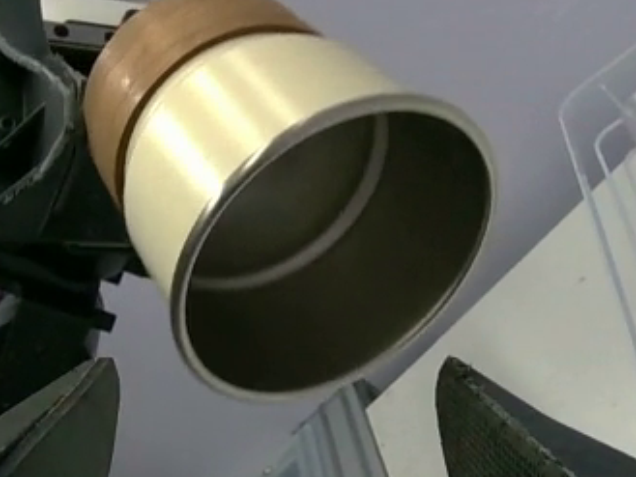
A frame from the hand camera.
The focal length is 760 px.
Find how much deeper the spot at (194, 456) is than the spot at (528, 418) in this image.
69.3 centimeters
Would you say the spot at (356, 327) or the spot at (461, 74) is farther from the camera?
the spot at (461, 74)
Next, the distance between the spot at (385, 8) and the spot at (462, 47).
7.6 centimeters
how far away is the spot at (455, 39) from the camera in this shot
65.6 centimeters
Please tell me the depth of the spot at (385, 8) as seen from the camera.
63.8 centimeters
